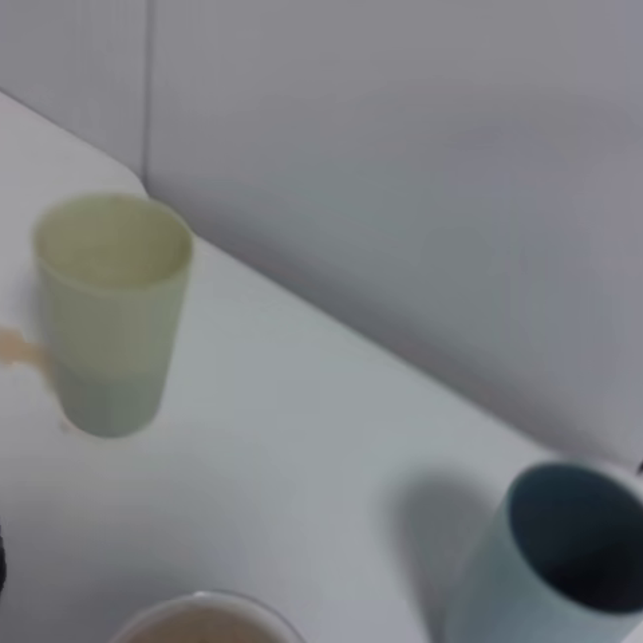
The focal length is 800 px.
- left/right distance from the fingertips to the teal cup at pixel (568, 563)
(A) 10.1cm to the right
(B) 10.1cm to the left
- (A) 10.1cm to the right
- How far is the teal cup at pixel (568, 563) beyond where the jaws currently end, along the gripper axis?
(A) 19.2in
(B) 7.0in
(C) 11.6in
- (B) 7.0in
